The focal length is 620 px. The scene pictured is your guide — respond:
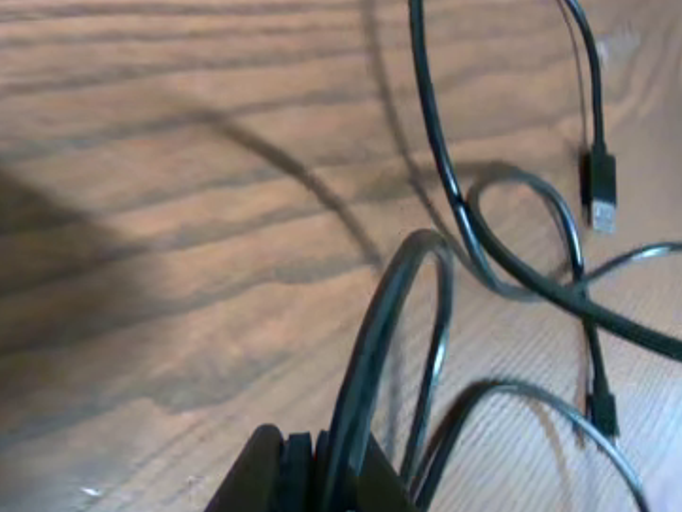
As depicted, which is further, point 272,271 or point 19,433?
point 272,271

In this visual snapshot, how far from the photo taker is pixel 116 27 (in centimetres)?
13.0

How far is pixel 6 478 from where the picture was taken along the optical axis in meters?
0.104

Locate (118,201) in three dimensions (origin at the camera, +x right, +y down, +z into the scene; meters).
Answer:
(-0.046, -0.011, 0.126)

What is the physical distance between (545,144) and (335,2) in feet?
0.439

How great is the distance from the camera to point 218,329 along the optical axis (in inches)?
5.51

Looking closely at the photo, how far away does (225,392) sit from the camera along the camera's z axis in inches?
5.48

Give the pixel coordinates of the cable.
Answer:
(441, 152)

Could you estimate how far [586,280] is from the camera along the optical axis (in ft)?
0.934

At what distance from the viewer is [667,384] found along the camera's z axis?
0.352 m

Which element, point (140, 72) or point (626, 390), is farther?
point (626, 390)

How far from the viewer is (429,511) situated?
18.7cm

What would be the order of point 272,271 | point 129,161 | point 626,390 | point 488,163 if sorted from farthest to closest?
point 626,390 > point 488,163 > point 272,271 > point 129,161

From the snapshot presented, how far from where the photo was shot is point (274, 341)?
15.1 centimetres

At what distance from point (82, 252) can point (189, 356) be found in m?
0.033

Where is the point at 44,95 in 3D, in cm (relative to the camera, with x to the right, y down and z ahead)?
(-5.8, -3.1, 11.7)

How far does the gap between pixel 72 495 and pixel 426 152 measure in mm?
148
